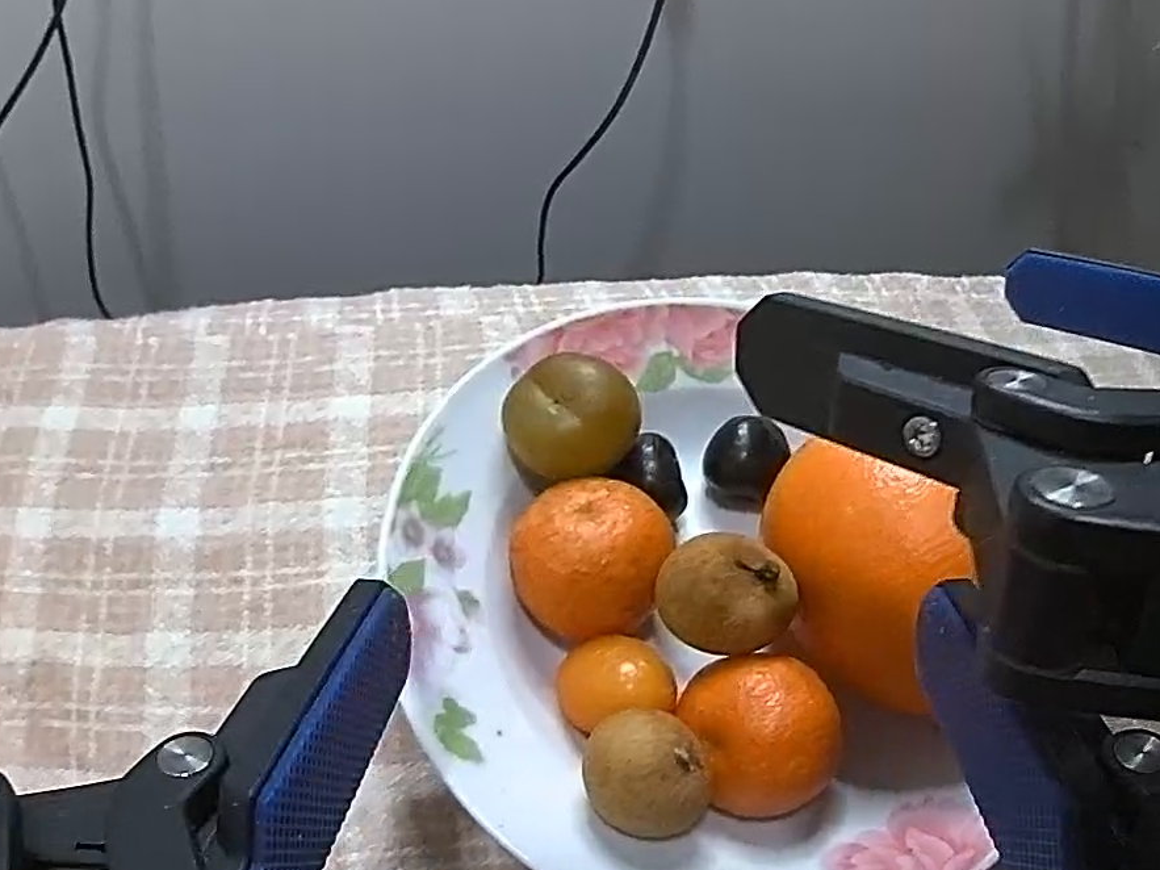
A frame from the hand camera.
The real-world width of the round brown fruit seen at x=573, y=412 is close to 3.4 centimeters.
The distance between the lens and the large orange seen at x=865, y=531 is 16.7 centimeters.
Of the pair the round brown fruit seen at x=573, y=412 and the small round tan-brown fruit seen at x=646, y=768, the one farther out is the round brown fruit.
